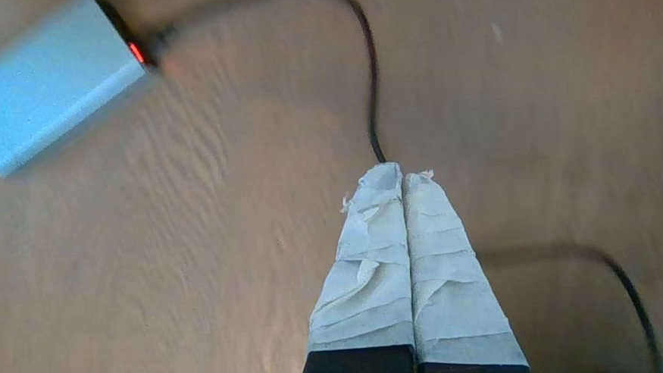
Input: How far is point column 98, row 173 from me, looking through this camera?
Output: 64.7 cm
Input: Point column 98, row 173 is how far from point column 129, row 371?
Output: 26.7 cm
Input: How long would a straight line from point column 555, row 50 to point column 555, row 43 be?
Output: 0.8 cm
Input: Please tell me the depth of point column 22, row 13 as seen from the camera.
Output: 63.3 cm
